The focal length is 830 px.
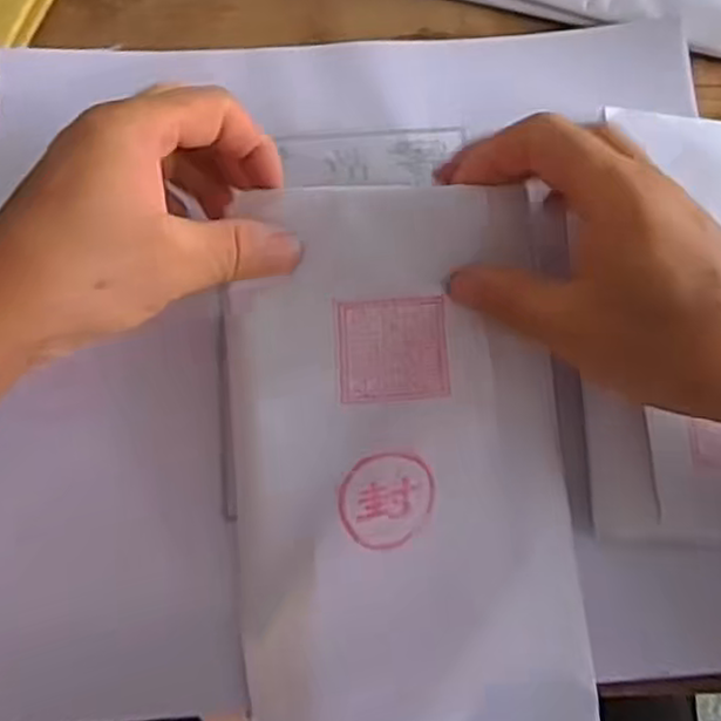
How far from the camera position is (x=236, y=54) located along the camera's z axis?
396mm

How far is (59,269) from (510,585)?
19.3cm

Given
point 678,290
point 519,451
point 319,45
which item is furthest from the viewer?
point 319,45

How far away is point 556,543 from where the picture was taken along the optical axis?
0.330 m

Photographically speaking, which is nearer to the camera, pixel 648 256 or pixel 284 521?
pixel 648 256

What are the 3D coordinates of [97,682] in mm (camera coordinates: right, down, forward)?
(-104, 125, 348)

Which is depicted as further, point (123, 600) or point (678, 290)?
point (123, 600)

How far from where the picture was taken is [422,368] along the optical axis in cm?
33.2

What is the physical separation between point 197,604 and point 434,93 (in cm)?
25.7

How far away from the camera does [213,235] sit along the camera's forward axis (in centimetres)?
29.8

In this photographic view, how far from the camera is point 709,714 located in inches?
38.26

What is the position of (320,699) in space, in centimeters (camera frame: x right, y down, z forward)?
(-1.4, 11.5, 30.6)

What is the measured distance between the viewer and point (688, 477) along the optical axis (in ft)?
1.100

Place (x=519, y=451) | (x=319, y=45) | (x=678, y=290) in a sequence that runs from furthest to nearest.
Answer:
(x=319, y=45)
(x=519, y=451)
(x=678, y=290)

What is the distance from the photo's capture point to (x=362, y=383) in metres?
0.330

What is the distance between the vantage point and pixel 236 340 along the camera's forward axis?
337 mm

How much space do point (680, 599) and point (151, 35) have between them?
0.355 metres

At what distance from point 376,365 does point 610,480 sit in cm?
10.3

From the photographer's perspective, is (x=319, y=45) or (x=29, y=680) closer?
(x=29, y=680)

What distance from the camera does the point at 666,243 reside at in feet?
0.897

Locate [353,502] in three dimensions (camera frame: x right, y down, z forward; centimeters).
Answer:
(-0.3, 5.3, 32.8)

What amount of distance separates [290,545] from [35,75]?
25.5 centimetres

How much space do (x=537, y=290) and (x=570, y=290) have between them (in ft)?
0.038
